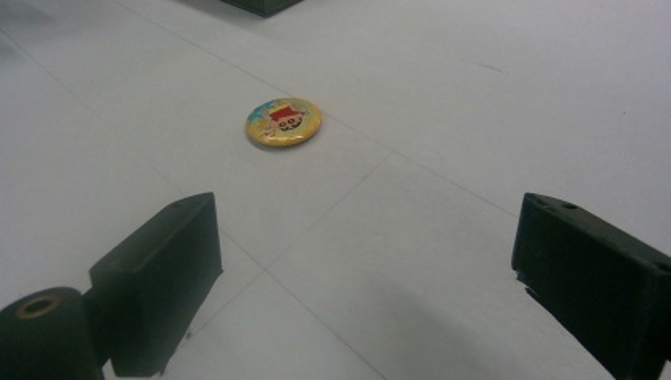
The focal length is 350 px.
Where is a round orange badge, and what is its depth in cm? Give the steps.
Position in the image: (285, 121)
Edge pixels: (247, 122), (320, 122)
Apparent size = 320 - 247 = 73 px
Real size: about 4.2 cm
Distance = focal length * real size / apparent size = 350 * 4.2 / 73 = 20.1 cm
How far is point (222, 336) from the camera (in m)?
0.13
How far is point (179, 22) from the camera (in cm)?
29.8
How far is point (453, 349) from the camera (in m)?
0.12
